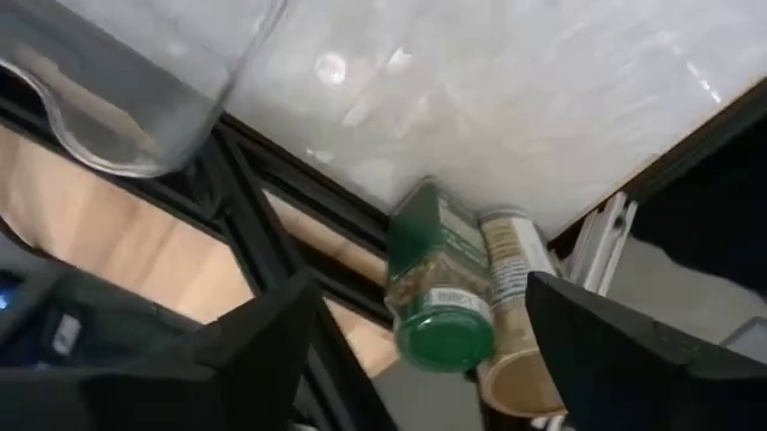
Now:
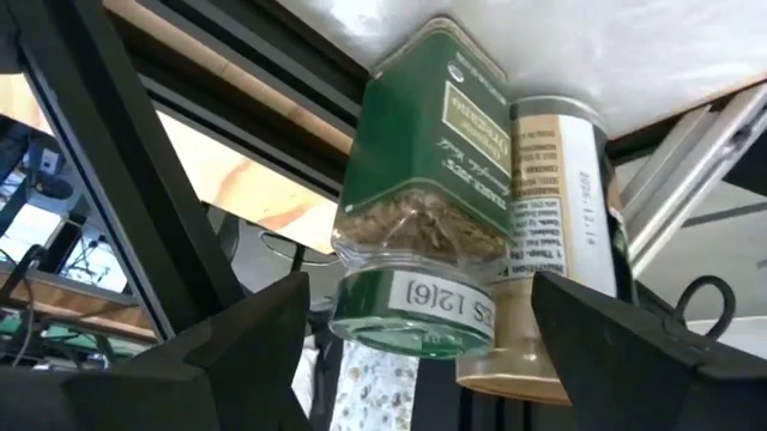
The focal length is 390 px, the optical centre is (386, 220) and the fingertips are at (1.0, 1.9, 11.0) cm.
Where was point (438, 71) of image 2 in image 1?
[432, 201]
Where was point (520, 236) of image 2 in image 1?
[501, 280]
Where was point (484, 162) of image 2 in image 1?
[468, 243]
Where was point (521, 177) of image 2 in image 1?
[494, 251]
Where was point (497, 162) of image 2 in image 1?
[476, 244]
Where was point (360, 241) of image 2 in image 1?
[403, 295]
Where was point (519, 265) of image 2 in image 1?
[505, 294]
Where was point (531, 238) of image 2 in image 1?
[510, 279]
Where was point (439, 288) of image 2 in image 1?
[456, 293]
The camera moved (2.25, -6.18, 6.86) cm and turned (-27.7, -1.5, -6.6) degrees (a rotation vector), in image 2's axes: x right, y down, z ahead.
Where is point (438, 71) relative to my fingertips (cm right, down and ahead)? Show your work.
Same point in image 1: (432, 201)
Lens distortion: small
With the camera's turn undone = (432, 201) rotated by (27.7, 1.5, 6.6) degrees = (465, -2)
Disparity in y = -2 - 71 = -73 px
Pixels from centre = -2 - 220 = -222 px
Depth = (focal length · move down - pixels from centre · move ahead) / disparity = (390 · (-6.18) - (-222) · 6.86) / (-73) = (-2410.2 - (-1522.92)) / (-73) = -887.28 / (-73) = 12.2 cm
Right of the camera = (x - centre x) · depth / focal length = (438 - 386) · 12.2 / 390 = 1.6 cm
Down from the camera = (y - centre y) · depth / focal length = (71 - 220) · 12.2 / 390 = -4.7 cm
From the fingertips = (right, down, depth) - fingertips = (1.6, -4.7, 12.2) - (1.0, 1.9, 11.0) = (0.6, -6.6, 1.2) cm
Would closing now pinch that exact spot? no
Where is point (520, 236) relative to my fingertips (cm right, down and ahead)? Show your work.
Same point in image 1: (501, 280)
Lens distortion: small
With the camera's turn undone = (501, 280) rotated by (27.7, 1.5, 6.6) degrees = (520, 101)
Disparity in y = 101 - 236 = -135 px
Pixels from centre = 101 - 220 = -119 px
Depth = (focal length · move down - pixels from centre · move ahead) / disparity = (390 · (-6.18) - (-119) · 6.86) / (-135) = (-2410.2 - (-816.34)) / (-135) = -1593.86 / (-135) = 11.8 cm
Right of the camera = (x - centre x) · depth / focal length = (520 - 386) · 11.8 / 390 = 4.1 cm
Down from the camera = (y - centre y) · depth / focal length = (236 - 220) · 11.8 / 390 = 0.5 cm
From the fingertips = (right, down, depth) - fingertips = (4.1, 0.5, 11.8) - (1.0, 1.9, 11.0) = (3.1, -1.4, 0.8) cm
Would closing now pinch that exact spot? maybe
